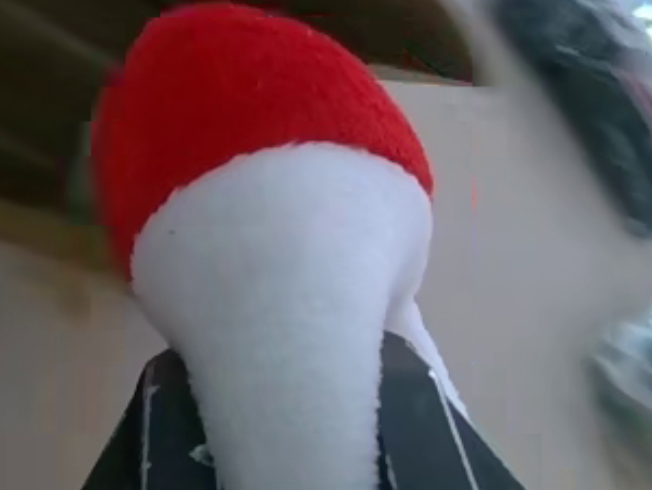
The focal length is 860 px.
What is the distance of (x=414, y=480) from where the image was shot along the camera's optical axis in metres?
0.063

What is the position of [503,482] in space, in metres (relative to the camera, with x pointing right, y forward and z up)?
(0.013, 0.065, -0.017)

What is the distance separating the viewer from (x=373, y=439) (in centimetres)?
6.5

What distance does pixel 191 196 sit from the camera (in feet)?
0.247

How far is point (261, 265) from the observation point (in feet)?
0.230

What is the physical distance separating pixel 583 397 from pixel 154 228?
377 mm

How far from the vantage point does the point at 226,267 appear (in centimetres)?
7.1

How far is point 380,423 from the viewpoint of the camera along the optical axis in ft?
0.219

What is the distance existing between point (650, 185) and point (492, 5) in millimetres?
148

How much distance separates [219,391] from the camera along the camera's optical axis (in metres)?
0.067

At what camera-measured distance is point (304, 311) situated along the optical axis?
68mm

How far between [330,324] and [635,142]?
52.4cm

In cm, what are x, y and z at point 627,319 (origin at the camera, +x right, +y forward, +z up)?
(15.8, 48.7, -4.0)

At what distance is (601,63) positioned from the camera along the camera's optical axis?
1.800 ft

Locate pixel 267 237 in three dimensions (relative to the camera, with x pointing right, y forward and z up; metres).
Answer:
(-0.005, 0.071, 0.001)
